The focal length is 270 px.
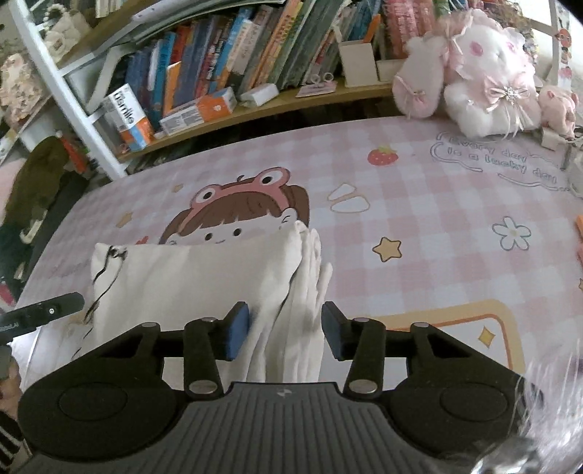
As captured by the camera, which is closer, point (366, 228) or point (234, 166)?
point (366, 228)

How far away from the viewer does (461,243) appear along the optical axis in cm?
19.6

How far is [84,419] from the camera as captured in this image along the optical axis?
36mm

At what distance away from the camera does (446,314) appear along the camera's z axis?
166 millimetres

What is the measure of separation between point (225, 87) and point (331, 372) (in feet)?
1.622

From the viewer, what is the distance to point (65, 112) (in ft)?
1.304

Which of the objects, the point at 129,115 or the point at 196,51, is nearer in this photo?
the point at 196,51

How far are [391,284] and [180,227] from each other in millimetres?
256

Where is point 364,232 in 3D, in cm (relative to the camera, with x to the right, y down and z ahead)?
(7.4, -0.9, 23.7)

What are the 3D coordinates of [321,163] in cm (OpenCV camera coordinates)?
(4.9, -9.7, 32.3)

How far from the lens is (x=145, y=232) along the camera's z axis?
0.352m

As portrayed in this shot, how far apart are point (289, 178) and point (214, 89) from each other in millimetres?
282

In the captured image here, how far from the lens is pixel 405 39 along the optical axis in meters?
0.301

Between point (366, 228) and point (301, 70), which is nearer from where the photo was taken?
point (366, 228)

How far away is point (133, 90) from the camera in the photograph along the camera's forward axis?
1.490 ft

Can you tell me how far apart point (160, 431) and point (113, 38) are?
682 millimetres

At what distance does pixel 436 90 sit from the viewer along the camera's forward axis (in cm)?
27.1

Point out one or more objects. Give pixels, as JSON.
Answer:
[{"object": "dark bag", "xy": [33, 193]}]
